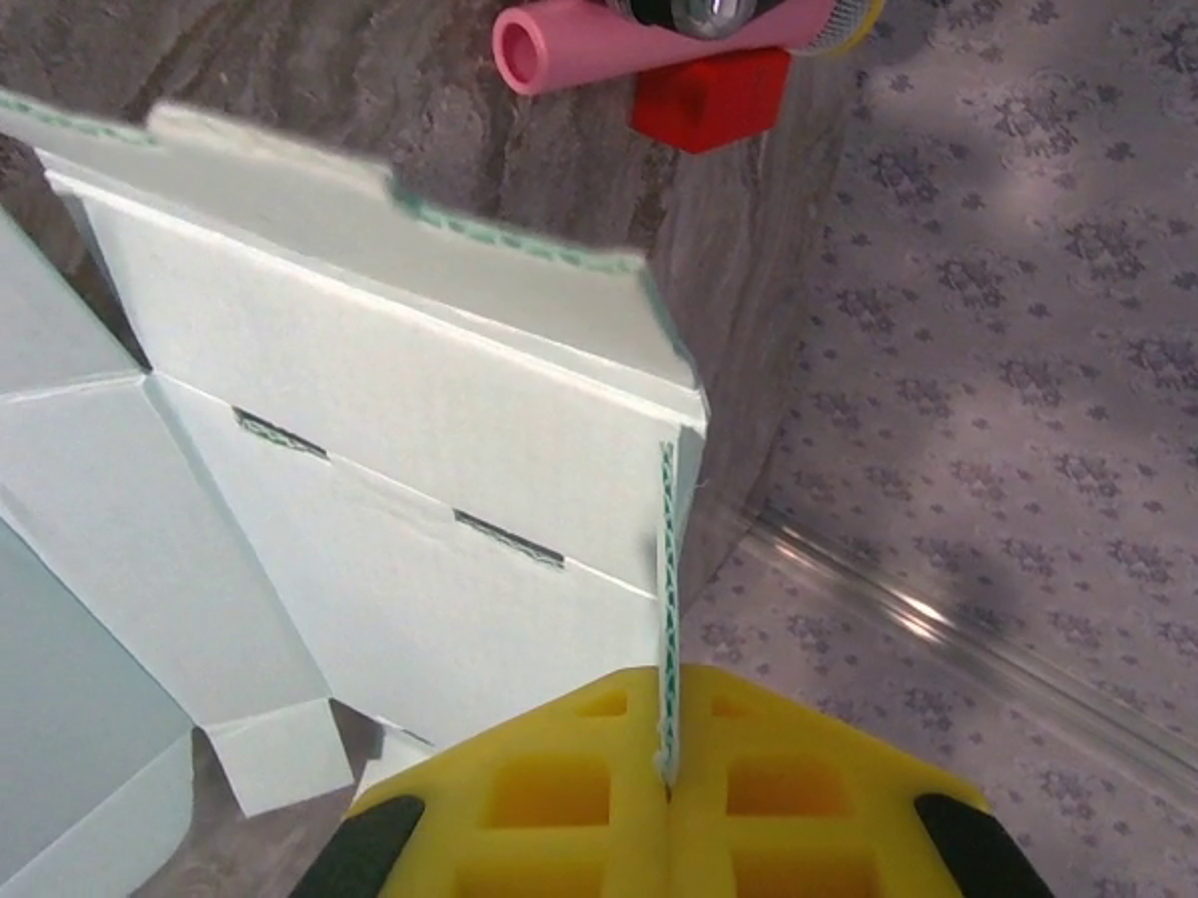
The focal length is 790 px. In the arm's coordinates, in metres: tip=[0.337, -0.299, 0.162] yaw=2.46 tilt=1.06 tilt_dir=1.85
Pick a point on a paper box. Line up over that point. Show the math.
Paper box: pixel (389, 486)
Going straight down, the gripper lands at: (44, 276)
Gap right in the image: about 0.010 m
Gap up in the image: about -0.027 m
Image right, in the arm's axes = (cos(yaw), sin(yaw)) = (cos(2.46), sin(2.46)) = (-0.777, 0.630)
Image up, in the arm's axes = (-sin(yaw), cos(yaw)) = (-0.630, -0.777)
Move = gap right * image right + gap up * image up = 0.010 * (-0.777, 0.630) + (-0.027) * (-0.630, -0.777) = (0.009, 0.027) m
New position = tip + move = (0.337, -0.299) + (0.009, 0.027) = (0.346, -0.272) m
Distance to move = sqrt(0.009^2 + 0.027^2) = 0.028 m
Lined up before the move (within 0.02 m)? 0.028 >= 0.02, so no
